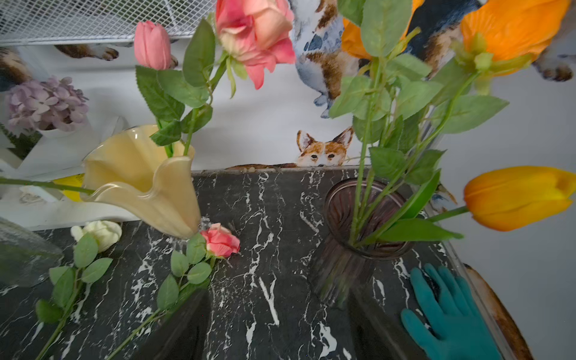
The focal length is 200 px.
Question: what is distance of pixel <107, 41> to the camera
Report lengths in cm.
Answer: 26.1 centimetres

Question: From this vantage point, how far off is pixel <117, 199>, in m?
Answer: 0.251 metres

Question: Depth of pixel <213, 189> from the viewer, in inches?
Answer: 20.8 inches

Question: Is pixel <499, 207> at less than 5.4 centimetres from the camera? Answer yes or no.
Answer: no

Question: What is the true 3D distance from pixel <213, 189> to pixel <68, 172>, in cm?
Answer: 26.8 centimetres

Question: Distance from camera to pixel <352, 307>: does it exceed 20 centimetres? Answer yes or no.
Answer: no

